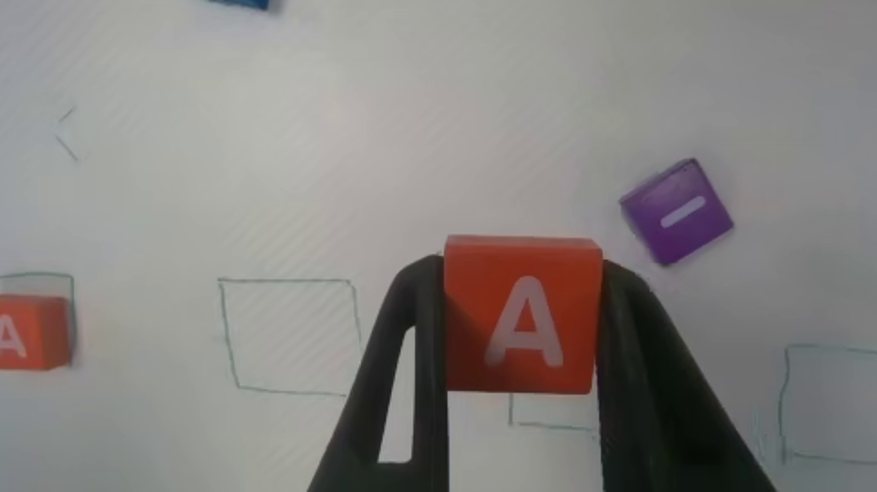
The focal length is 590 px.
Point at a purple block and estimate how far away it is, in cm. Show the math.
Position in the image: (675, 209)
Edge pixels: (638, 235), (713, 191)
Size in pixels = √((713 - 638)² + (235 - 191)²) = 87 px
Real size ≈ 3.0 cm
Distance from the camera = focal length × real size / size in pixels = 590 × 3.0 / 87 = 20.3 cm
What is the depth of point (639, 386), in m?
0.09
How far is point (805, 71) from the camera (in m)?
0.22
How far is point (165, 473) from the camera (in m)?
0.26
